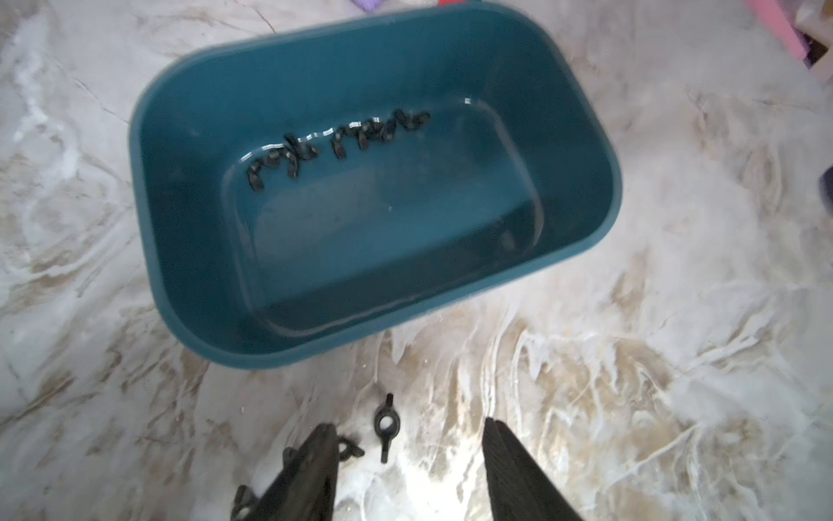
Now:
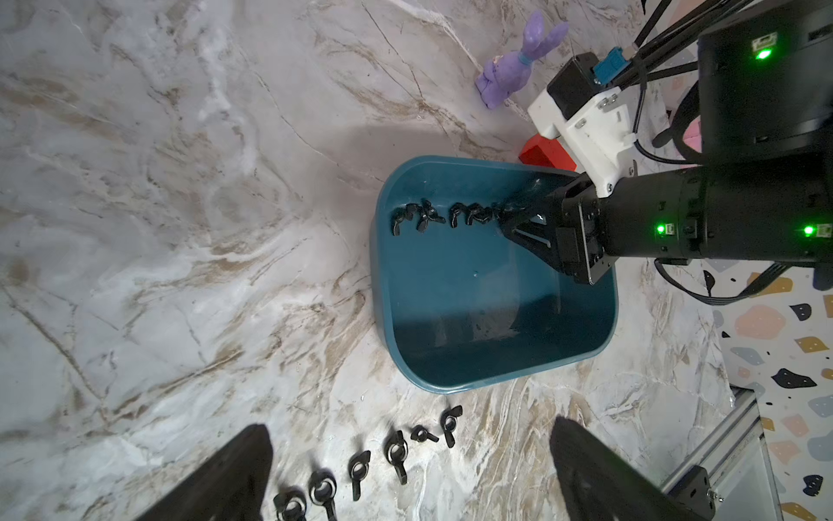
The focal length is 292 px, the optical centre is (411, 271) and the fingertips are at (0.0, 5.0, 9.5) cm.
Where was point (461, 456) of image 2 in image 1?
[423, 475]
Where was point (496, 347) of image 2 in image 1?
[436, 294]
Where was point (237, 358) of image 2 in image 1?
[65, 388]
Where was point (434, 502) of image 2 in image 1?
out of view
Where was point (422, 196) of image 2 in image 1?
[281, 131]
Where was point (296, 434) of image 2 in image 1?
[150, 476]
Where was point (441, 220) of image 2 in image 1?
[315, 155]
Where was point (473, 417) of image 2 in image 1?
[433, 409]
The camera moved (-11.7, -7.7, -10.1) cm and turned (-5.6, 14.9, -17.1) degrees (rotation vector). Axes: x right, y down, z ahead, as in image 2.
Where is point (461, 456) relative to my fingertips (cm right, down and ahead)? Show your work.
Same point in image 1: (423, 475)
Lens distortion: small
With the camera's turn undone = (423, 475) rotated by (5.6, -14.9, 17.1) degrees = (292, 428)
Parallax in x = 292 − 461 = -169 px
Pixels from centre = 292 − 411 = -119 px
Depth = (focal length × move right − pixels from centre × move ahead) ÷ parallax = (292 × (-11.7) − (-119) × (-10.1)) ÷ (-169) = (-3416.4 − 1201.9) ÷ (-169) = -4618.3 ÷ (-169) = 27.3 cm
Right of the camera ≈ 4.7 cm
Down from the camera ≈ 16.2 cm
Offset = (right, down, depth) − fingertips = (4.7, 16.2, 27.3) − (0.0, 5.0, 9.5) = (4.7, 11.2, 17.8) cm
Between the fingers? no
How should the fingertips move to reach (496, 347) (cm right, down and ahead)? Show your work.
Same point in image 1: (436, 294)
Lens distortion: small
With the camera's turn undone = (436, 294) rotated by (5.6, -14.9, 17.1) degrees = (357, 261)
Parallax in x = 357 − 496 = -139 px
Pixels from centre = 357 − 411 = -54 px
Depth = (focal length × move right − pixels from centre × move ahead) ÷ parallax = (292 × (-11.7) − (-54) × (-10.1)) ÷ (-139) = (-3416.4 − 545.4) ÷ (-139) = -3961.8 ÷ (-139) = 28.5 cm
Right of the camera ≈ 8.3 cm
Down from the camera ≈ 7.0 cm
Offset = (right, down, depth) − fingertips = (8.3, 7.0, 28.5) − (0.0, 5.0, 9.5) = (8.3, 2.0, 19.0) cm
Between the fingers? no
